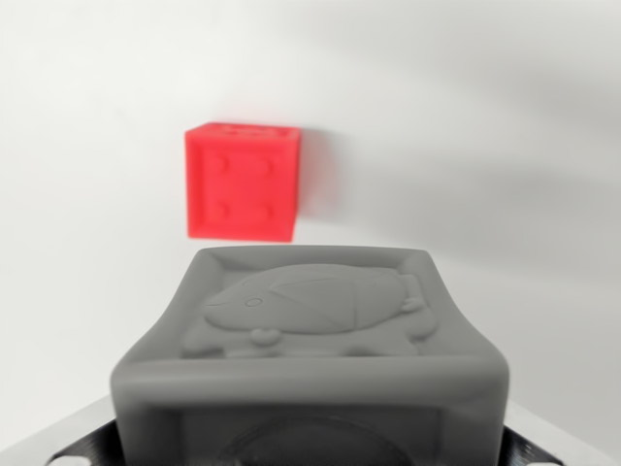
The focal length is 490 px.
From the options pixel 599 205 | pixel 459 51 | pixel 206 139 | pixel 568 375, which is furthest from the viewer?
pixel 568 375

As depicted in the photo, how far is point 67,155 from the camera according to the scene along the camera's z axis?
0.970 feet

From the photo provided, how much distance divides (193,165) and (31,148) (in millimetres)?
121

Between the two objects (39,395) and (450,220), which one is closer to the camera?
(450,220)

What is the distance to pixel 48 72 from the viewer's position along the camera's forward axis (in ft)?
0.929

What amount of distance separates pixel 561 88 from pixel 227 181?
0.196 m

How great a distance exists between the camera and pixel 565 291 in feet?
1.035

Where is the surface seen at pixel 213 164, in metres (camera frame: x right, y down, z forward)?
(-0.053, -0.035, 0.246)

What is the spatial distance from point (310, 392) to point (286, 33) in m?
0.246

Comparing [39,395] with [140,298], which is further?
[39,395]

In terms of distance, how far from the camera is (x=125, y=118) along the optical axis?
29.0 centimetres

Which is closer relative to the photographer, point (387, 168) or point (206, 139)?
point (206, 139)

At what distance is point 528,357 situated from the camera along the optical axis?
1.077 feet

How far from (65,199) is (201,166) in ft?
0.370

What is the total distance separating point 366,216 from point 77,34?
0.195 metres

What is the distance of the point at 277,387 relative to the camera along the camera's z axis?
71mm

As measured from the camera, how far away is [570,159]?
0.293 meters

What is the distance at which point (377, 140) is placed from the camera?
29.1cm

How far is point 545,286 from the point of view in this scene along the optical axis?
31.5 cm

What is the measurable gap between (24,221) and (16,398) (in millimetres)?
129

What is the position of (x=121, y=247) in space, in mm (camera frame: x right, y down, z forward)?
(-124, 8, 311)

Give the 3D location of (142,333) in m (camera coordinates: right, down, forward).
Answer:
(-0.117, 0.066, 0.327)

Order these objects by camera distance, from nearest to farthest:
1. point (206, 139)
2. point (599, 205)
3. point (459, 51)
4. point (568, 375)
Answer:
point (206, 139) → point (459, 51) → point (599, 205) → point (568, 375)
